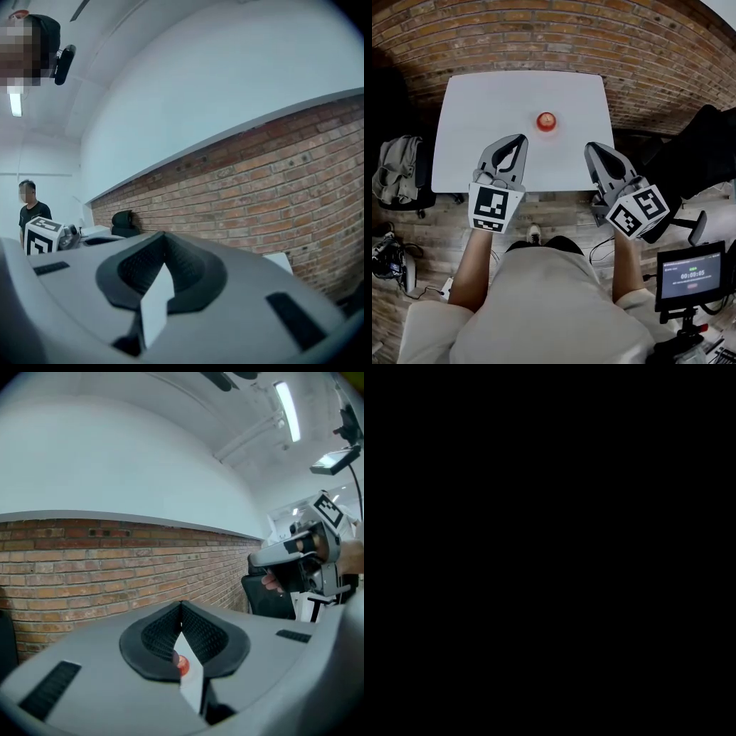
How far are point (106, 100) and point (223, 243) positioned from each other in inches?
84.44

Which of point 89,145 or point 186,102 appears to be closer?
point 186,102

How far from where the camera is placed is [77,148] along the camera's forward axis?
177.5 cm

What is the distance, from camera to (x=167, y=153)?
0.603 metres

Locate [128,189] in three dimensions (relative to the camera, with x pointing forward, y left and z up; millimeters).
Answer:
(1022, 550, -86)

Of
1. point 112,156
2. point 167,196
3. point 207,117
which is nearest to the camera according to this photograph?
point 207,117

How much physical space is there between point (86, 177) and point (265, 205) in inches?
92.62

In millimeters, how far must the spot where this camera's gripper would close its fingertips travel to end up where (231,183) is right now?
547

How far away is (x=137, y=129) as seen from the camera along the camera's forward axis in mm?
736

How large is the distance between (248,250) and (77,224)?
105.78 inches

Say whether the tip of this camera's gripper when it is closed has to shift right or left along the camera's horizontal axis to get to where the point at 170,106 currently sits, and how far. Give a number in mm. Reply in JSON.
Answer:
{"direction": "left", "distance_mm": 45}

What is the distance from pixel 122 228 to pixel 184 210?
655mm

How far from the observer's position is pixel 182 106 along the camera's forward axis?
544 mm

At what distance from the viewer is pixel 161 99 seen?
24.30 inches

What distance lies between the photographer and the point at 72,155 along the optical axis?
166.3 cm

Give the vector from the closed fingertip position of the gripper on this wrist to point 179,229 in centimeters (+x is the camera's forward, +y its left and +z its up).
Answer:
(62.1, -0.5, -28.8)

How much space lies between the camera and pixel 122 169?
0.840m

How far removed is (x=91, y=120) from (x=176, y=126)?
2121mm

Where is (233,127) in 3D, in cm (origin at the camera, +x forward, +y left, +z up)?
(43.4, -23.5, 24.1)

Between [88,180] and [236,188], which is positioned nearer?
[236,188]

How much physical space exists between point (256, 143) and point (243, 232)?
1.557 ft

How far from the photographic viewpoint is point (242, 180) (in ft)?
1.766

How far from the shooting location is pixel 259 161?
49.5 cm

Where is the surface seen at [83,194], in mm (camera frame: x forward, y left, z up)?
(1628, 1944, -272)

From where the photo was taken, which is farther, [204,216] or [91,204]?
[91,204]

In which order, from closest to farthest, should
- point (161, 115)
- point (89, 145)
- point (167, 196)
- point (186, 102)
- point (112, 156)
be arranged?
point (186, 102), point (161, 115), point (167, 196), point (112, 156), point (89, 145)

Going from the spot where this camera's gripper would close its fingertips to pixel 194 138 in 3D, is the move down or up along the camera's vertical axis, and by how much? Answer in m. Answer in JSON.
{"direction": "up", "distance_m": 0.271}
